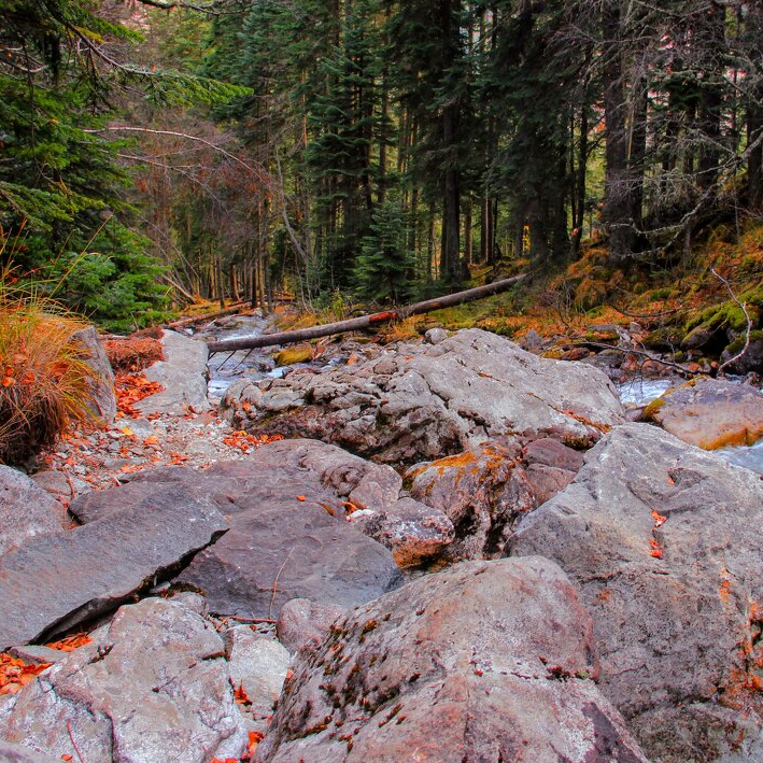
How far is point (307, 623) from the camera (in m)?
3.152
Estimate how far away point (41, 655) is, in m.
2.570
